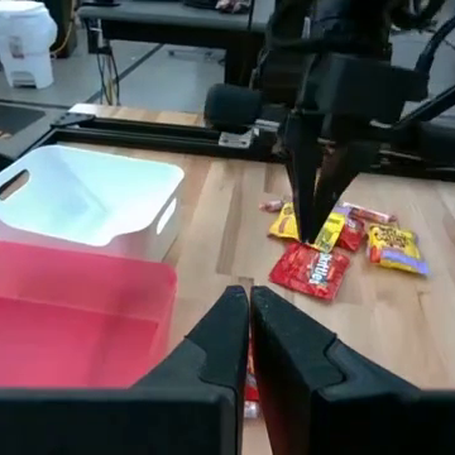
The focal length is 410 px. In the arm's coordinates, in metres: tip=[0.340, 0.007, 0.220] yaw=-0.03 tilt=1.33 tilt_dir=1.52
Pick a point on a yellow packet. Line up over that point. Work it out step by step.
Yellow packet: pixel (394, 253)
Where the gripper would land: below the image
Offset right in the image ≈ 0.212 m
Offset up in the image ≈ 0.299 m
Image right, in the arm's axes = (cos(yaw), sin(yaw)) = (cos(-0.03), sin(-0.03)) = (1.000, -0.030)
Image up, in the arm's axes = (-sin(yaw), cos(yaw)) = (0.030, 1.000)
Move = offset right × image right + offset up × image up = 0.212 × (1.000, -0.030) + 0.299 × (0.030, 1.000) = (0.221, 0.293) m
New position = tip + move = (0.340, 0.007) + (0.221, 0.293) = (0.561, 0.300) m
Distance to move = √(0.221² + 0.293²) = 0.367 m
Lined up before the move (within 0.02 m)? 0.367 ≥ 0.02, so no
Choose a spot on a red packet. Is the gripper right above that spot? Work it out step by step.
Red packet: pixel (307, 271)
Where the gripper would land: below the image
Offset right in the image ≈ 0.107 m
Offset up in the image ≈ 0.274 m
Image right, in the arm's axes = (cos(yaw), sin(yaw)) = (cos(-0.03), sin(-0.03)) = (1.000, -0.030)
Image up, in the arm's axes = (-sin(yaw), cos(yaw)) = (0.030, 1.000)
Move = offset right × image right + offset up × image up = 0.107 × (1.000, -0.030) + 0.274 × (0.030, 1.000) = (0.115, 0.271) m
New position = tip + move = (0.340, 0.007) + (0.115, 0.271) = (0.455, 0.278) m
Distance to move = √(0.115² + 0.271²) = 0.294 m
Lined up (within 0.02 m)? 0.294 ≥ 0.02, so no
